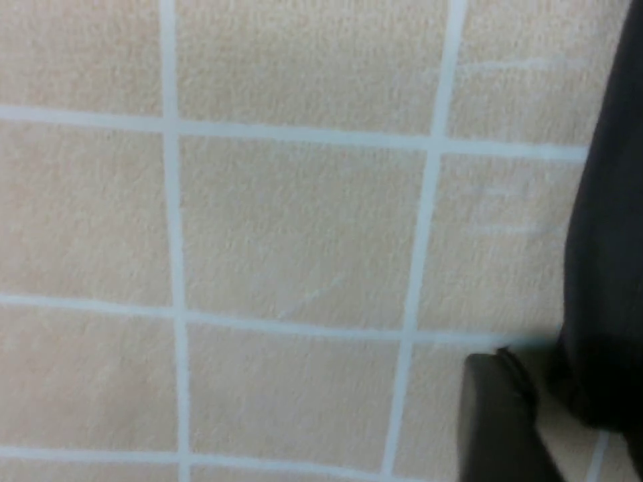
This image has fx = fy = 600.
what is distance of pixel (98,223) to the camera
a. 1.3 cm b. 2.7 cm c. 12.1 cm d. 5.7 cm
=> c. 12.1 cm
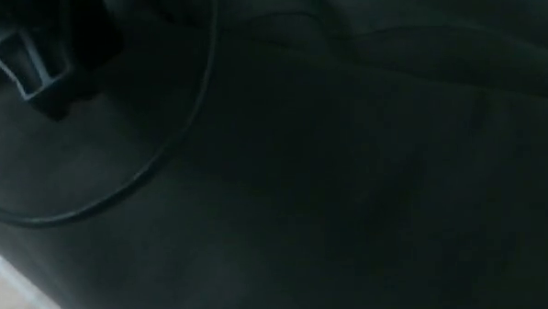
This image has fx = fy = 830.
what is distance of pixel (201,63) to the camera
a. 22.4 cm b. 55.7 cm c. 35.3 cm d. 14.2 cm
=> c. 35.3 cm
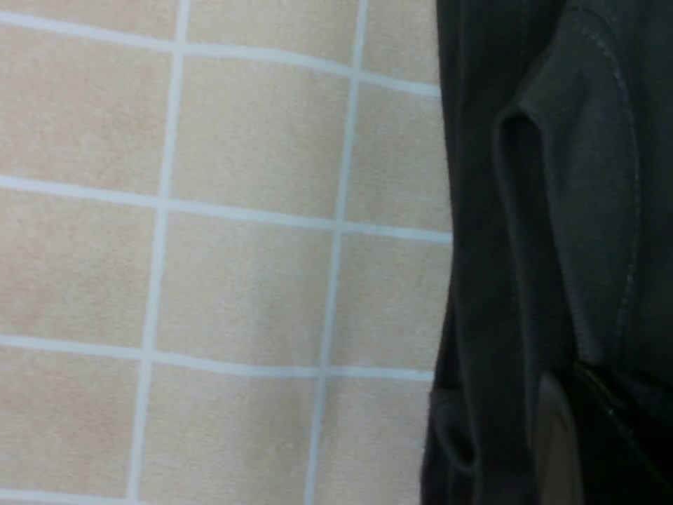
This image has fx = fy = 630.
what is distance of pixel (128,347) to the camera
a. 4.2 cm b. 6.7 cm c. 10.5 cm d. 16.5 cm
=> d. 16.5 cm
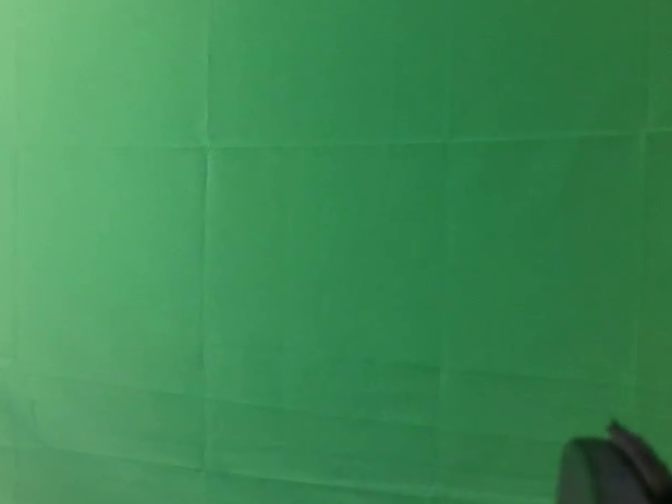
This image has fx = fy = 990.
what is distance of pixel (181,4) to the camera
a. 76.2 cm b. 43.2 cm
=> a. 76.2 cm
